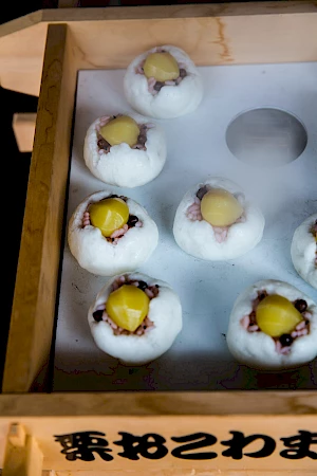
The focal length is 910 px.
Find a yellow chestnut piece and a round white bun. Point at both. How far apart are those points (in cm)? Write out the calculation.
Yellow chestnut piece: pixel (128, 307), depth: about 65.7 cm
Round white bun: pixel (147, 341), depth: about 66.7 cm
Gap in the image plane: about 2.9 cm
Depth gap = 66.7 - 65.7 = 1.0 cm
Straight-line distance = sqrt(gap in the image plane^2 + depth gap^2) = sqrt(2.9^2 + 1.0^2) = 3.1 cm
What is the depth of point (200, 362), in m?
0.689
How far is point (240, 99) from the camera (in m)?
0.815
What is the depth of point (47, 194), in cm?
71.2
